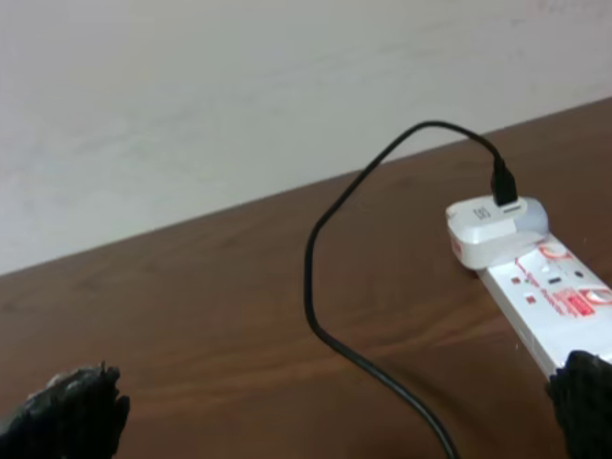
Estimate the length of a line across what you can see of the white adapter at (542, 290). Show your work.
Real span ≈ 5.9 cm
Edges: (509, 320), (577, 260)
Apparent span = √((577 - 509)² + (320 - 260)²) = 91 px
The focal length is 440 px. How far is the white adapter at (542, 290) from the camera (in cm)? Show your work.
Distance = focal length · real span / apparent span = 440 · 5.9 / 91 = 28.5 cm
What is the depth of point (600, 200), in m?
0.386
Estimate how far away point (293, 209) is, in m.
0.540
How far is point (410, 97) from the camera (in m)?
0.563
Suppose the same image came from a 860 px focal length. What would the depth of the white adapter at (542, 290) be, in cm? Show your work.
Distance = focal length · real span / apparent span = 860 · 5.9 / 91 = 55.8 cm
